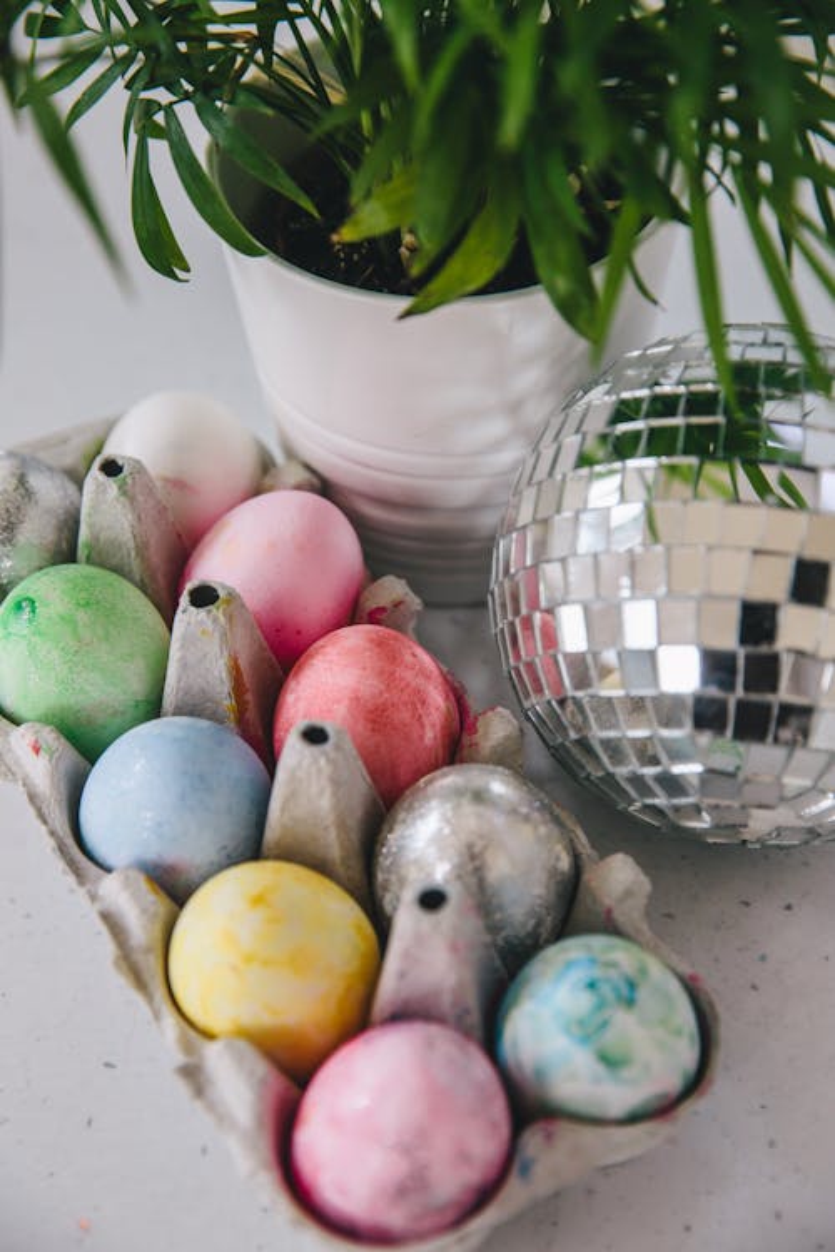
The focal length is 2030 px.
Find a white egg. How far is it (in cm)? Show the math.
Pixel: (191, 456)
Endpoints: (137, 403), (239, 503)
Apparent size = √((239 - 137)² + (503 - 403)²) = 143 px
Physical size ≈ 3.9 cm
Distance from the camera = focal length · physical size / apparent size = 2030 · 3.9 / 143 = 55.4 cm
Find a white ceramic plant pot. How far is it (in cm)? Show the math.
Pixel: (416, 399)
Endpoints: (242, 319), (526, 449)
Apparent size = √((526 - 242)² + (449 - 319)²) = 312 px
Physical size ≈ 8.0 cm
Distance from the camera = focal length · physical size / apparent size = 2030 · 8.0 / 312 = 52.1 cm
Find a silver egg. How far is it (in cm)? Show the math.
Pixel: (480, 855)
Endpoints: (393, 808), (570, 902)
Apparent size = √((570 - 393)² + (902 - 808)²) = 200 px
Physical size ≈ 4.5 cm
Distance from the camera = focal length · physical size / apparent size = 2030 · 4.5 / 200 = 45.7 cm
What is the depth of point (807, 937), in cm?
51.9
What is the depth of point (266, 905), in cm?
44.5
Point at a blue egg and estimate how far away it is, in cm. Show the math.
Pixel: (597, 1032)
Endpoints: (498, 1024), (698, 1040)
Apparent size = √((698 - 498)² + (1040 - 1024)²) = 201 px
Physical size ≈ 4.3 cm
Distance from the camera = focal length · physical size / apparent size = 2030 · 4.3 / 201 = 43.4 cm
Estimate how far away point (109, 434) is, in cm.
57.4
